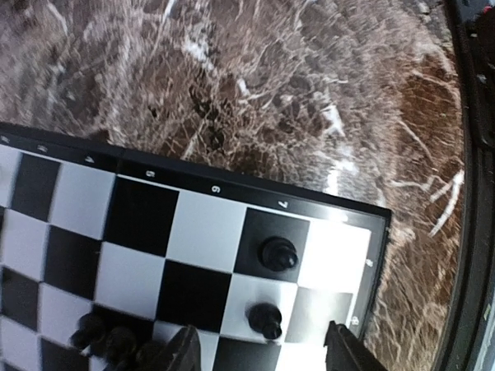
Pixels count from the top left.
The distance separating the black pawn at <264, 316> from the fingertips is 31 mm.
